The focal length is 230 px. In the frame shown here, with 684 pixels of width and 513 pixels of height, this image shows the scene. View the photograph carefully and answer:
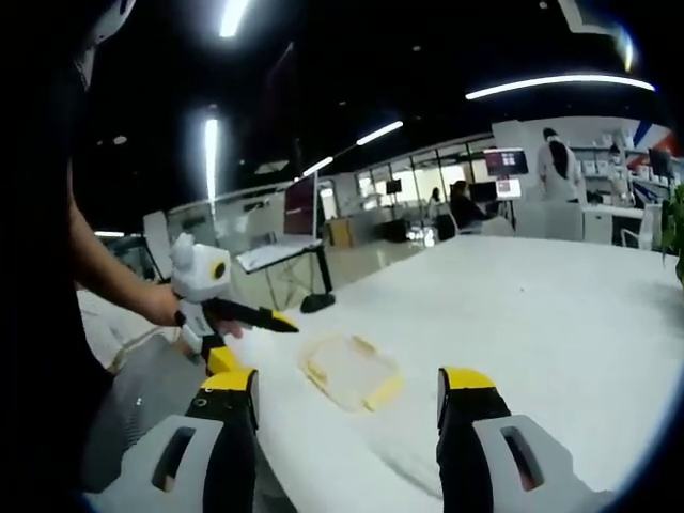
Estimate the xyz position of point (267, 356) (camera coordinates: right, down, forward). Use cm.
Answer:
(-15.7, 19.0, 41.1)

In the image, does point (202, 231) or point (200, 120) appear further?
point (202, 231)

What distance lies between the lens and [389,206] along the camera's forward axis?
5.082 m

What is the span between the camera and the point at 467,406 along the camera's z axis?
0.217 ft

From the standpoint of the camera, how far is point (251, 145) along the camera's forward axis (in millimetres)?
3327

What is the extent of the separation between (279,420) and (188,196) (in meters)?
5.696

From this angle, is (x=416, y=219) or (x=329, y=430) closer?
(x=329, y=430)

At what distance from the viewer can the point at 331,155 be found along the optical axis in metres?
4.925

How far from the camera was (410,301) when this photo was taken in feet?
1.750

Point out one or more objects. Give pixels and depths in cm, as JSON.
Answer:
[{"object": "container", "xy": [352, 372], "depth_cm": 33.1}]

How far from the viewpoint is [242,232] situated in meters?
4.653

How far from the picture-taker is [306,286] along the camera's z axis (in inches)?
43.31

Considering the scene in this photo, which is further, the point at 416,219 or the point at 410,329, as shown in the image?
the point at 416,219

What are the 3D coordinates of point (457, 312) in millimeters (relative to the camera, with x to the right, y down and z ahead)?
(239, 106, 431)

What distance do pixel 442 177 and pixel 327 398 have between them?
5.411m

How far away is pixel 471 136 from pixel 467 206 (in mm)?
3254

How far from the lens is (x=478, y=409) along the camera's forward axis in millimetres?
62

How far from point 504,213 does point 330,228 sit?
12.255ft
